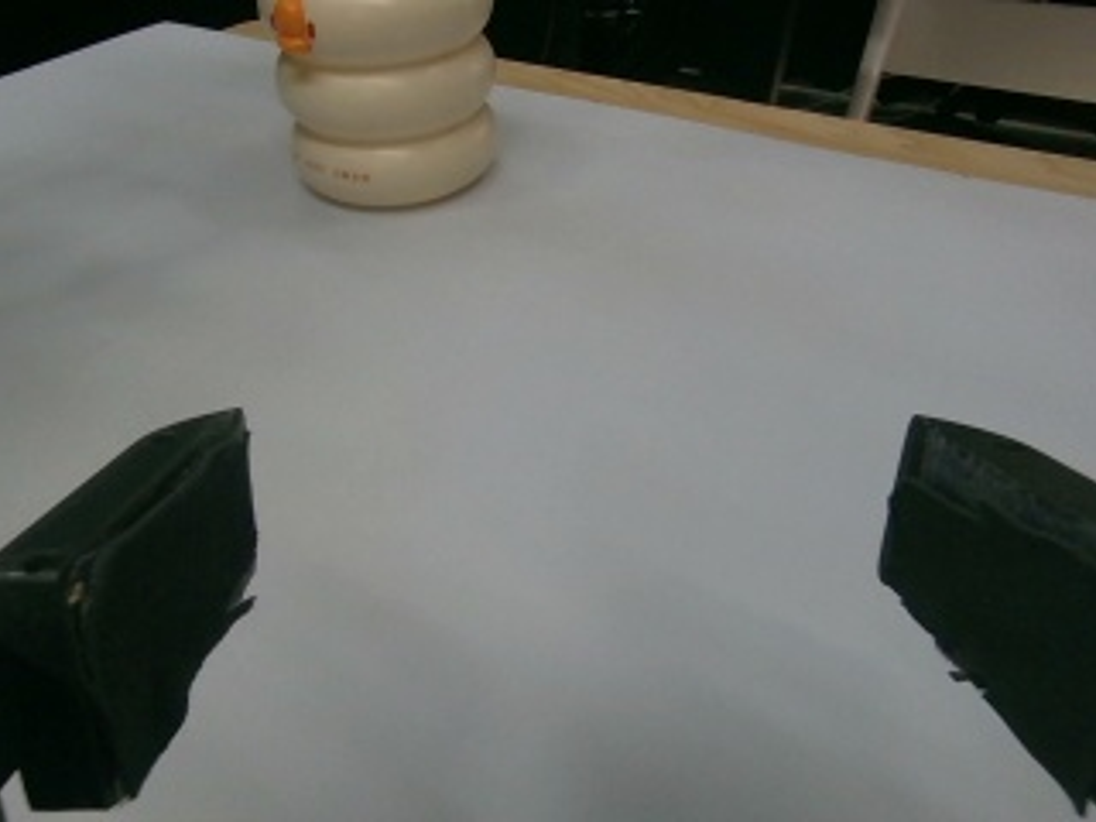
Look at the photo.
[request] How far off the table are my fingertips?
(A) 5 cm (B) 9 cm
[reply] (B) 9 cm
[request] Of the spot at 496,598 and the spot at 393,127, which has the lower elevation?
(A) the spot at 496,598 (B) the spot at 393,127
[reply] (A) the spot at 496,598
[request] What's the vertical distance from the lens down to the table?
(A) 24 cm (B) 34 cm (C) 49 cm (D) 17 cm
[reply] (D) 17 cm
